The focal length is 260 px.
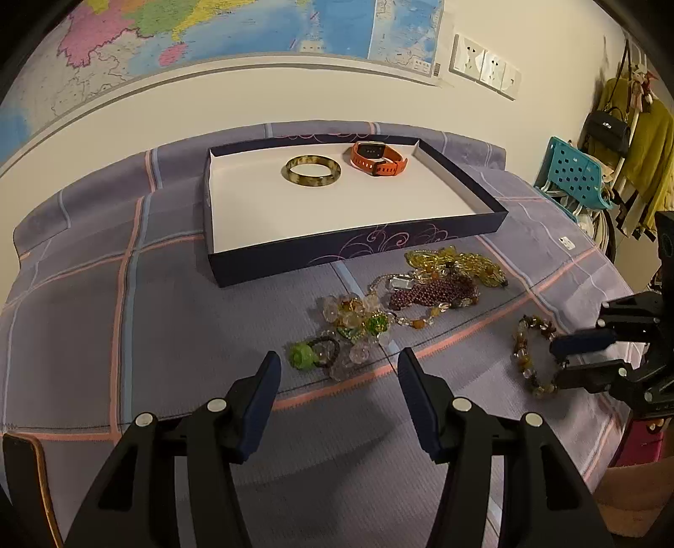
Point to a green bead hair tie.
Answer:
(314, 354)

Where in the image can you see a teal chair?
[573, 173]

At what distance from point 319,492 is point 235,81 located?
0.42 metres

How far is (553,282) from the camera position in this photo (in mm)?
214

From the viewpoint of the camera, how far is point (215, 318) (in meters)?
0.15

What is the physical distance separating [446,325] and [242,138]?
332 mm

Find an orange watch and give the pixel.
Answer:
(379, 159)

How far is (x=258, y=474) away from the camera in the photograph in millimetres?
95

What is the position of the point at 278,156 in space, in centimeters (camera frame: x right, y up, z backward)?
(-7.1, 16.3, -27.7)

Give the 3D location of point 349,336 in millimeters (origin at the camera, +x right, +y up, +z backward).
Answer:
(6, -26, -144)

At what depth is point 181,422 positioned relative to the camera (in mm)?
67

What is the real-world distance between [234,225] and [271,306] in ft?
0.29

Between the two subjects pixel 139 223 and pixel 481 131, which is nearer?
pixel 139 223

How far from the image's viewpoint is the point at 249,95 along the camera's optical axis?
26.3cm

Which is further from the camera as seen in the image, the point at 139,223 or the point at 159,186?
the point at 159,186

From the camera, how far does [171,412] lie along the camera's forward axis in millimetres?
106

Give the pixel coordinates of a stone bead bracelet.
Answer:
[531, 354]

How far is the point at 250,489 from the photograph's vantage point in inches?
3.52

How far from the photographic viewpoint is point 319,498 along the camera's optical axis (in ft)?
0.30

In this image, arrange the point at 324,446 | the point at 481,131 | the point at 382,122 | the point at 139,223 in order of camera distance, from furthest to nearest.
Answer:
the point at 481,131
the point at 382,122
the point at 139,223
the point at 324,446

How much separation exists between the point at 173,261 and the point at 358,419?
0.572 ft

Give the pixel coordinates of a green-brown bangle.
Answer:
(313, 170)

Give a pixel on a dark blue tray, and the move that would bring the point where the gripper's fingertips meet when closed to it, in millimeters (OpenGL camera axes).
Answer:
[358,249], offset (16, 66, -61)
